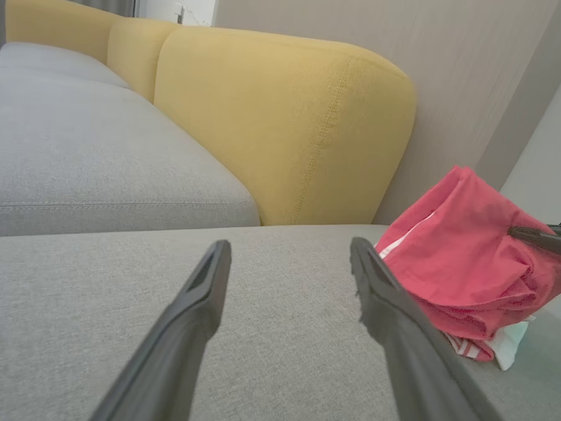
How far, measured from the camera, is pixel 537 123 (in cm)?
74.5

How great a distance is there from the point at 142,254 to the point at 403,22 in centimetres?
83.8

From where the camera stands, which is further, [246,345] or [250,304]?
[250,304]

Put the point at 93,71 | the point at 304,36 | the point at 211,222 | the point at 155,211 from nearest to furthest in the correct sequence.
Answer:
1. the point at 155,211
2. the point at 211,222
3. the point at 304,36
4. the point at 93,71

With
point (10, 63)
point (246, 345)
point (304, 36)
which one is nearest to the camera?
point (246, 345)

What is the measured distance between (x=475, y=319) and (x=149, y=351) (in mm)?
312

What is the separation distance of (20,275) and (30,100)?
0.69 m

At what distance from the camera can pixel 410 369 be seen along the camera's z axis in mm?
61

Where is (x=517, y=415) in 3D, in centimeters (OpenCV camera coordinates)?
(20.2, 17.4, 23.6)

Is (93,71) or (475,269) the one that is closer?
(475,269)

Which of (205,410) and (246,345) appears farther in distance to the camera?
(246,345)

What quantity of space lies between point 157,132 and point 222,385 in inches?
27.41

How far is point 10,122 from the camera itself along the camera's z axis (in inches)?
22.01

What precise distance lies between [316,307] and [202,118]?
2.686 feet

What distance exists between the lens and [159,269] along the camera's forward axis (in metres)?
0.28

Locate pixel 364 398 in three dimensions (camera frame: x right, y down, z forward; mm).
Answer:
(61, 135, 209)

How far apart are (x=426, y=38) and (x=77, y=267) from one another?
2.764 feet

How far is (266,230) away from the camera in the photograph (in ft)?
1.42

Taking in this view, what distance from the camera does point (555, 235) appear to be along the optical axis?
27.7cm

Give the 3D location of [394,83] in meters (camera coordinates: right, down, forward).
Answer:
(0.235, -0.262, 0.624)

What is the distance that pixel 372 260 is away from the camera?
0.295 feet

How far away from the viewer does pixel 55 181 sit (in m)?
0.44

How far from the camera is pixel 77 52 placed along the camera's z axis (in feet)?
6.99
